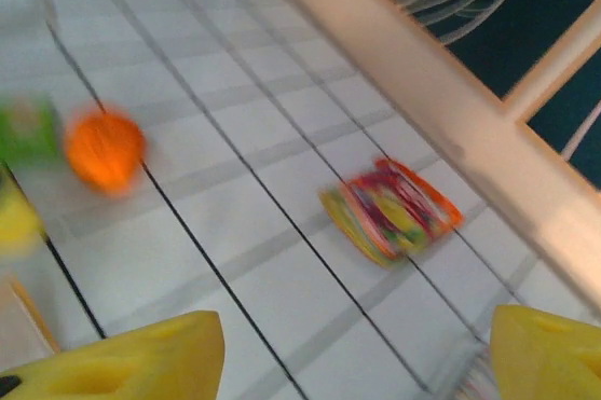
Question: Would you say the small green packet is left or right of the gripper?
Answer: The small green packet lies to the gripper's left.

Question: How far in front of the tool tip does the small green packet sit along the approach axis, ignoring sideways offset?
Answer: The forward distance from the fingertips along the tool axis to the small green packet is 29.3 cm.

